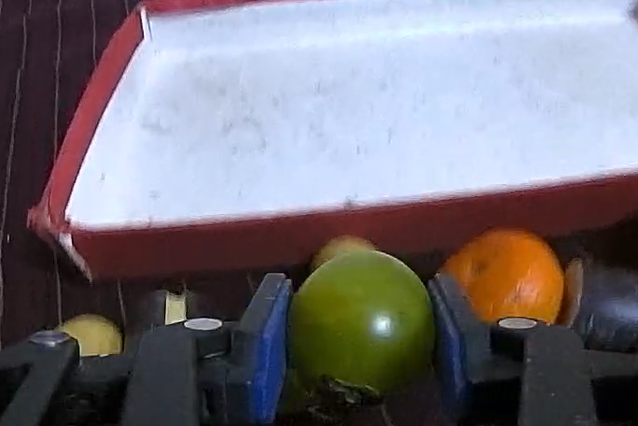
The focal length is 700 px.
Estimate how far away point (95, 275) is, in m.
0.240
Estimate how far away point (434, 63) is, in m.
0.373
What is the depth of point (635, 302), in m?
0.194
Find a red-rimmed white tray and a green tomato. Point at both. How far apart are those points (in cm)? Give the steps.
Red-rimmed white tray: pixel (420, 111), depth ≈ 33.6 cm
Green tomato: pixel (363, 313), depth ≈ 12.9 cm
Offset in the image plane ≈ 5.1 cm
Depth offset = 33.6 - 12.9 = 20.7 cm
Total distance = √(offset in the image plane² + depth offset²) = √(5.1² + 20.7²) = 21.3 cm
